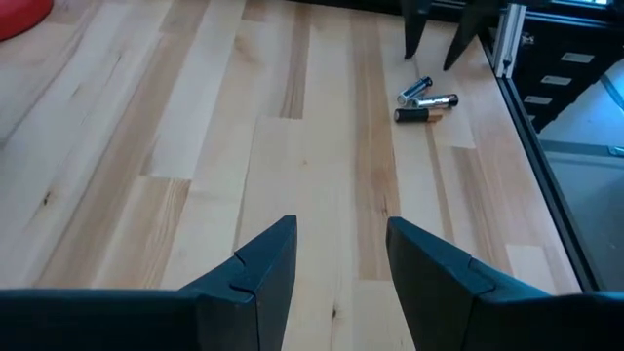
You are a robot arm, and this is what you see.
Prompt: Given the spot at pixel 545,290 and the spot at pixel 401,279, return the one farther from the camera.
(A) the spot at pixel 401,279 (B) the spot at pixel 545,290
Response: (B)

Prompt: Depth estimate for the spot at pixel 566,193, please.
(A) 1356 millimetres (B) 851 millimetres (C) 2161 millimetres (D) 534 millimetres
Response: (A)

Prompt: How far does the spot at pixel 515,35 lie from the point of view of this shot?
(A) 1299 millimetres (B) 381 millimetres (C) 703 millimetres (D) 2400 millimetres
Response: (B)

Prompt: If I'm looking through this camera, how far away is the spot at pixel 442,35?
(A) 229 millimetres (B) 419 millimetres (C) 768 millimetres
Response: (B)

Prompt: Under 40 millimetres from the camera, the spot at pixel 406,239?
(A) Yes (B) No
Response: (B)

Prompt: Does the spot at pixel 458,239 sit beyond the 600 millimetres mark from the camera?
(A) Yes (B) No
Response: (B)

